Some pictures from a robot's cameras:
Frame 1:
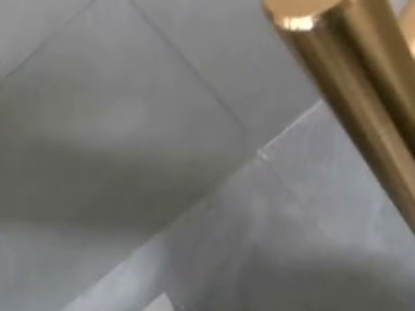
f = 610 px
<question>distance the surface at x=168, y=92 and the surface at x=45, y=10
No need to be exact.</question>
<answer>20 cm</answer>
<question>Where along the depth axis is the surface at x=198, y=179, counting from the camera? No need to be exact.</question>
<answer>91 cm</answer>
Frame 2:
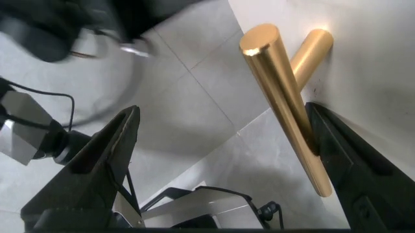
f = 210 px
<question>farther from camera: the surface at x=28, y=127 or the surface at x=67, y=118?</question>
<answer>the surface at x=67, y=118</answer>
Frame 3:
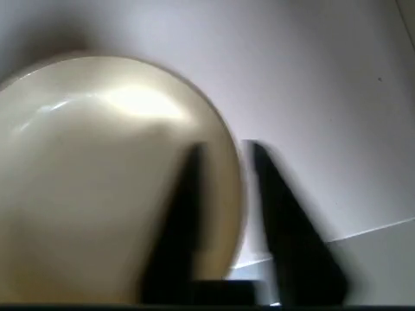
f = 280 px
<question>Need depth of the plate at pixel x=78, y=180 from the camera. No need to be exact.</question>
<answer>15 cm</answer>
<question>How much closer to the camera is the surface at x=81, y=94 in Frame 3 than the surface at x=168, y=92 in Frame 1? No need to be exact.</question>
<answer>62 cm</answer>
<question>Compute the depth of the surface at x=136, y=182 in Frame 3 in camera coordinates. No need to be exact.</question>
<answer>15 cm</answer>
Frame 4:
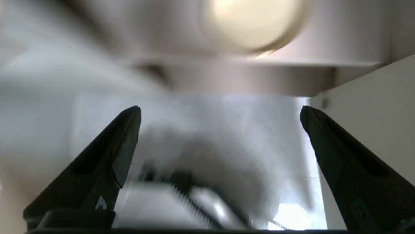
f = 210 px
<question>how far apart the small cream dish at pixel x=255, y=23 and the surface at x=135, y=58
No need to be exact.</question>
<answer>18 cm</answer>
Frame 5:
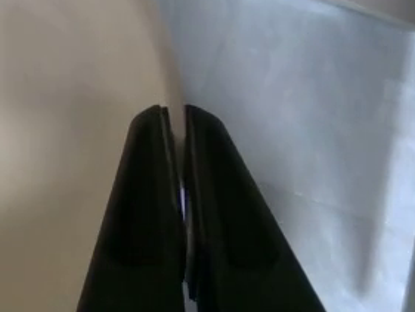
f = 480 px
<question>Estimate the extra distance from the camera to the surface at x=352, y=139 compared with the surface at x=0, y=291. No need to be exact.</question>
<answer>60 cm</answer>
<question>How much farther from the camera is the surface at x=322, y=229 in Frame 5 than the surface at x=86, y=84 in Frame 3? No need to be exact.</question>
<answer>62 cm</answer>
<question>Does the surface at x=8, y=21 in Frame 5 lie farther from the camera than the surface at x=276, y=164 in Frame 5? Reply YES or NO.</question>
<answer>NO</answer>
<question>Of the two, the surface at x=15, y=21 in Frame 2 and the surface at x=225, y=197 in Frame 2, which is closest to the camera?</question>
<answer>the surface at x=15, y=21 in Frame 2</answer>
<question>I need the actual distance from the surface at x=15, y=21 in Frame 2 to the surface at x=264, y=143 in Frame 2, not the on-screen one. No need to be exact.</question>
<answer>76 cm</answer>
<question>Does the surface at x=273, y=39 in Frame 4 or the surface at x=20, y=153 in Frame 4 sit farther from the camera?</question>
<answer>the surface at x=20, y=153 in Frame 4</answer>
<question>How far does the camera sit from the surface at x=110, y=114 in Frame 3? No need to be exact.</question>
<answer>15 cm</answer>
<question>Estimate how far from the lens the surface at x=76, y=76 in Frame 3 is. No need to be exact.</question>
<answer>14 cm</answer>
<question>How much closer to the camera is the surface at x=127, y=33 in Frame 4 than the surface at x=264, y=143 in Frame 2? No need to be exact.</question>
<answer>51 cm</answer>
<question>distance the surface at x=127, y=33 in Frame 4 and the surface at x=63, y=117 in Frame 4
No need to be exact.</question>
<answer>61 cm</answer>
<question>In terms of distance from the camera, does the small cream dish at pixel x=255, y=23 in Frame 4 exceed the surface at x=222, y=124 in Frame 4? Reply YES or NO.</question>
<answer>NO</answer>
